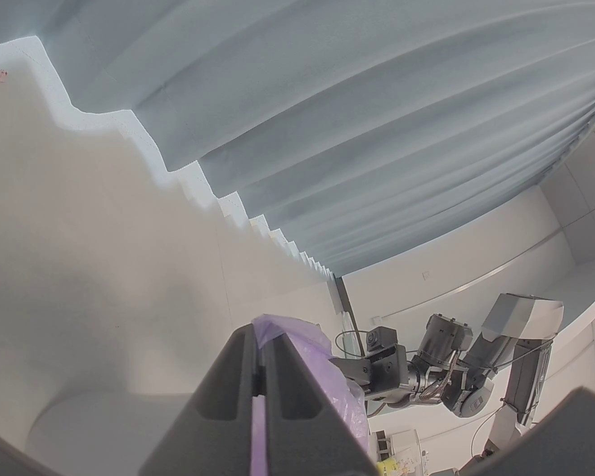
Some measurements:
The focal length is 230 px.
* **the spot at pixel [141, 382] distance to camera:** 23.7 cm
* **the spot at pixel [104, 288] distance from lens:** 23.4 cm
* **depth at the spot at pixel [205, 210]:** 55.7 cm
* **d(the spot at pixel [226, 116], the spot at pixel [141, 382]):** 44.7 cm
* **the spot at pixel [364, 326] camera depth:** 258.8 cm
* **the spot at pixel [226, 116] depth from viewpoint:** 37.6 cm
